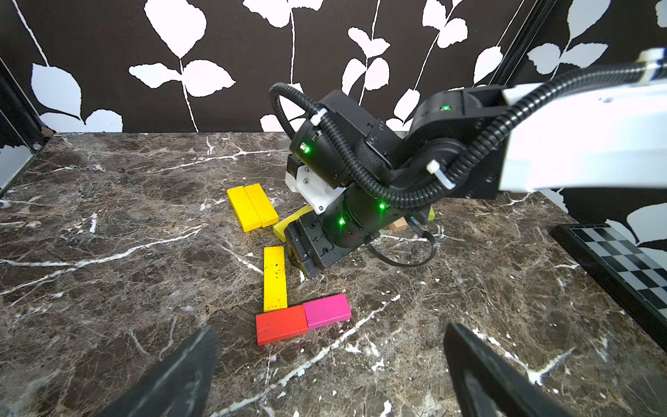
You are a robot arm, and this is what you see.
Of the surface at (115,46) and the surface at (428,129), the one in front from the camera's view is the surface at (428,129).
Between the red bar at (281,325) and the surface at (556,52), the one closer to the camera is the red bar at (281,325).
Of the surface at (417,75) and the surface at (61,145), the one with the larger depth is the surface at (417,75).
